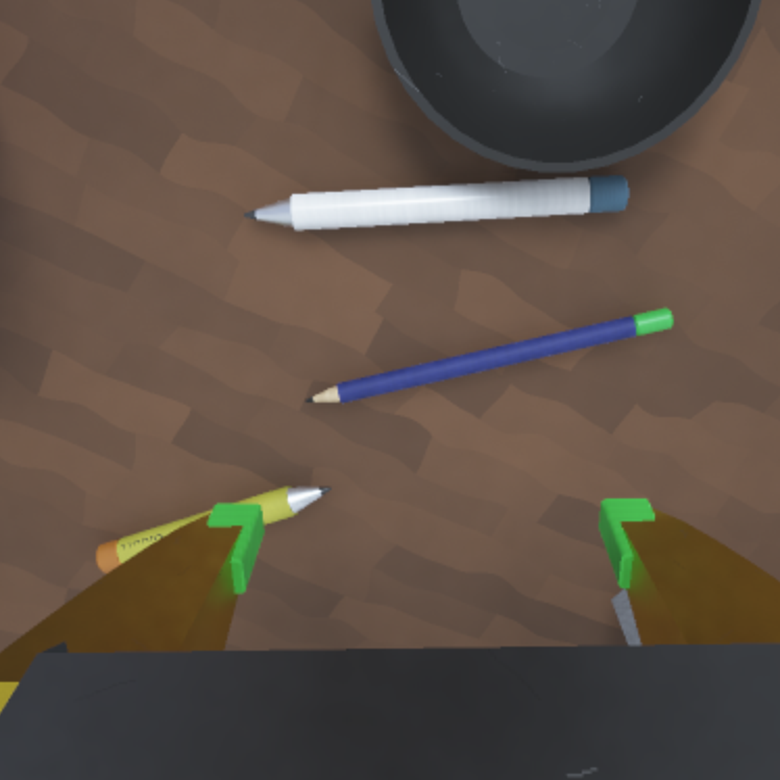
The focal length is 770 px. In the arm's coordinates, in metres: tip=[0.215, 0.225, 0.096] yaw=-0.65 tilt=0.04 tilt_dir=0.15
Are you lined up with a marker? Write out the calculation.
Marker: at (447, 203)
Going straight down, the gripper lands at: (421, 336)
Gap right in the picture: about 0.009 m
Gap up in the picture: about 0.053 m
Picture right, in the arm's axes = (cos(yaw), sin(yaw)) = (cos(-0.65), sin(-0.65)) = (0.796, -0.605)
Picture up, in the arm's axes = (-sin(yaw), cos(yaw)) = (0.605, 0.796)
Move = gap right * picture right + gap up * picture up = 0.009 * (0.796, -0.605) + 0.053 * (0.605, 0.796) = (0.039, 0.037) m
Target = tip + move = (0.215, 0.225) + (0.039, 0.037) = (0.254, 0.262) m
Length of the move = sqrt(0.039^2 + 0.037^2) = 0.054 m
Lined up (within 0.02 m)? 0.054 >= 0.02, so no
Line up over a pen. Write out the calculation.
Pen: at (497, 357)
Going straight down, the gripper lands at: (421, 336)
Gap right in the picture: about 0.028 m
Gap up in the picture: about -0.006 m
Picture right, in the arm's axes = (cos(yaw), sin(yaw)) = (cos(-0.65), sin(-0.65)) = (0.796, -0.605)
Picture up, in the arm's axes = (-sin(yaw), cos(yaw)) = (0.605, 0.796)
Move = gap right * picture right + gap up * picture up = 0.028 * (0.796, -0.605) + (-0.006) * (0.605, 0.796) = (0.019, -0.022) m
Target = tip + move = (0.215, 0.225) + (0.019, -0.022) = (0.234, 0.203) m
Length of the move = sqrt(0.019^2 + (-0.022)^2) = 0.029 m
Lined up before moving (within 0.02 m)? 0.029 >= 0.02, so no
